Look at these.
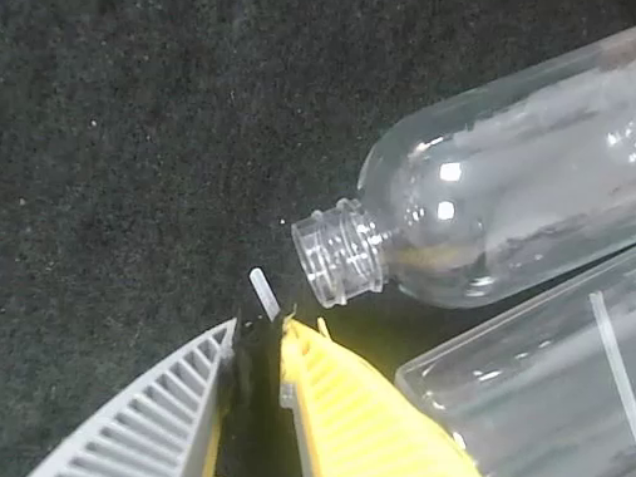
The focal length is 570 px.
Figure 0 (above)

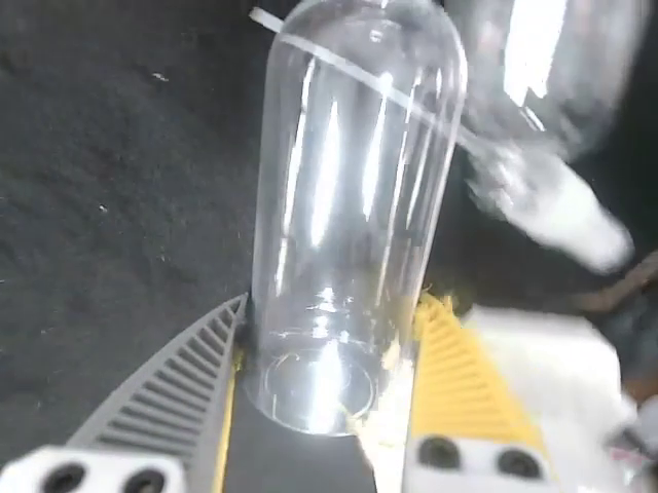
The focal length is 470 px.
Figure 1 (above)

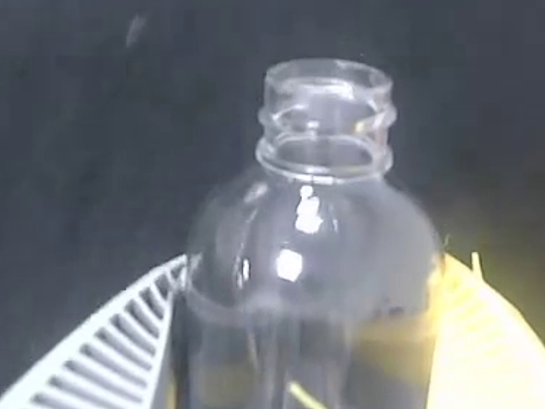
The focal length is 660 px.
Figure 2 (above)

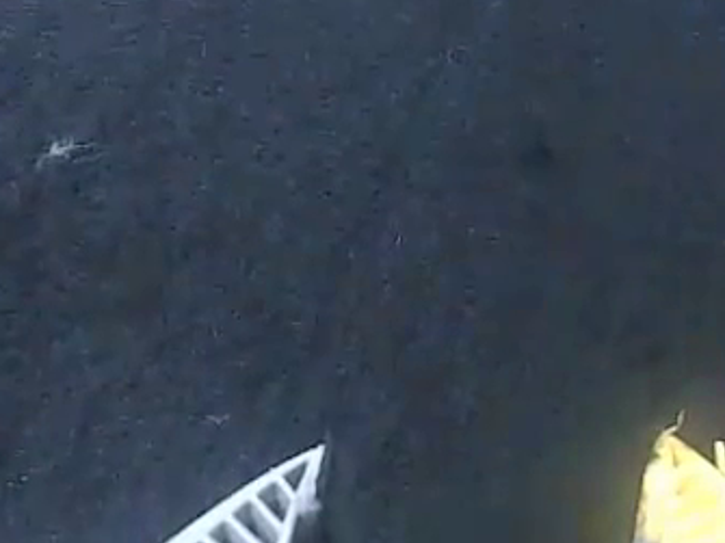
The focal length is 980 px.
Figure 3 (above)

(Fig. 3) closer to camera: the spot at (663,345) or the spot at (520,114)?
spot at (663,345)
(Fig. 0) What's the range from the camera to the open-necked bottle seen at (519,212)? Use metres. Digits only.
0.142
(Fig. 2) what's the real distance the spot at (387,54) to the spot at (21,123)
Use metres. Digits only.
0.159
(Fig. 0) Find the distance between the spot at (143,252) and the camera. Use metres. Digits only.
0.142
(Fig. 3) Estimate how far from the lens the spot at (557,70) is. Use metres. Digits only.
0.277
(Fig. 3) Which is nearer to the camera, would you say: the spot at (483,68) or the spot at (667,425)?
spot at (667,425)
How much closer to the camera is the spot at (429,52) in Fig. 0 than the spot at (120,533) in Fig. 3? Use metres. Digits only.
0.037
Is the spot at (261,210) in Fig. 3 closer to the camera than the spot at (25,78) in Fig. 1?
nope
